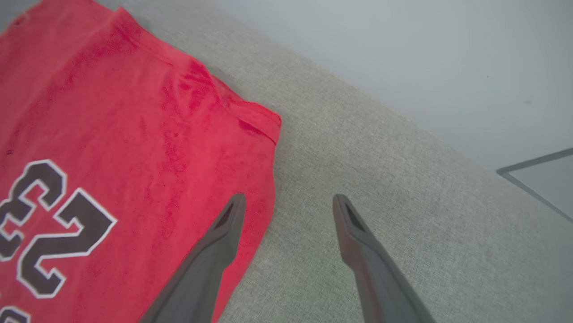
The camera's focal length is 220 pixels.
The small turned-over lip at <257, 125> — depth? Reply in plain English.
=> It's roughly 20.8 centimeters from the lens.
Between pixel <354, 154> and pixel <491, 41>, what's closest to the camera? Reply in plain English.
=> Pretty sure it's pixel <354, 154>.
what depth is pixel <491, 30> at
Reply in plain English.
=> 21.9 centimeters or so.
Assess if pixel <185, 85> is at a larger distance from the camera than pixel <325, 259>. Yes or no?
=> Yes
How far is it from pixel <354, 154> over to the small turned-over lip at <257, 125>? Reply in plain English.
=> Just about 9.1 centimeters.
Camera-to-pixel <506, 15> range? Reply in plain English.
=> 20.0 centimeters.
